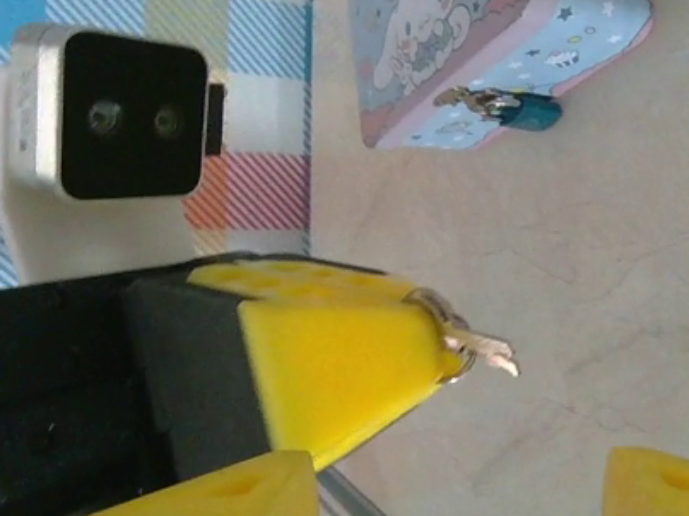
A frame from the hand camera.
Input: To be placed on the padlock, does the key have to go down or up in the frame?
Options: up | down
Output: up
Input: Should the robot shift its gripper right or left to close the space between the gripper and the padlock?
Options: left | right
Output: right
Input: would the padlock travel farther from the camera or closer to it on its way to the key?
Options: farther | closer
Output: closer
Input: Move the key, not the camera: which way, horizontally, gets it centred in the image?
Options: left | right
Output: left
